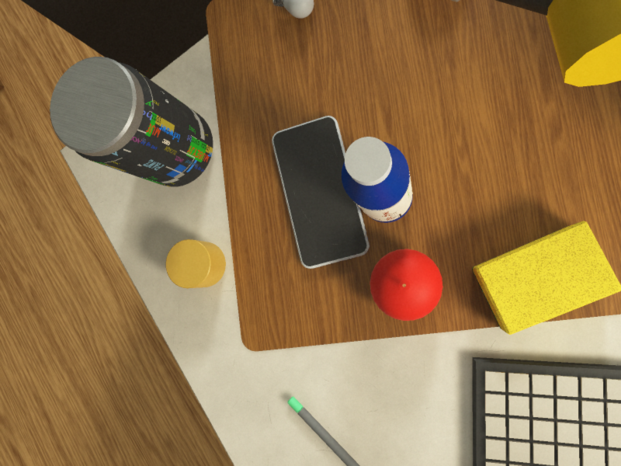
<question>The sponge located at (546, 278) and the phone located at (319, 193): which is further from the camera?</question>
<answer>I'd go with the phone.</answer>
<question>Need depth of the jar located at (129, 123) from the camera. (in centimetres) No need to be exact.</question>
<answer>39 cm or so.</answer>
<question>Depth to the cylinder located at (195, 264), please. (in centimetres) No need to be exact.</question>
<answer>The depth is 48 cm.</answer>
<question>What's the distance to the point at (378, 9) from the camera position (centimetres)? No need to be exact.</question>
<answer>The camera is 50 cm from the point at (378, 9).</answer>
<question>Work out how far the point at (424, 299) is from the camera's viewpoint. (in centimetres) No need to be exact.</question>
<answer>Depth: 41 cm.</answer>
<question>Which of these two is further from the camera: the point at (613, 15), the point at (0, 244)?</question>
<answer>The point at (0, 244) is further away.</answer>
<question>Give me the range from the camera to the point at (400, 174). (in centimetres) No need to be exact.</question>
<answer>It's about 35 cm away.</answer>
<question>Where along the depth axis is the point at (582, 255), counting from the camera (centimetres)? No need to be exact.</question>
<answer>It's 40 cm away.</answer>
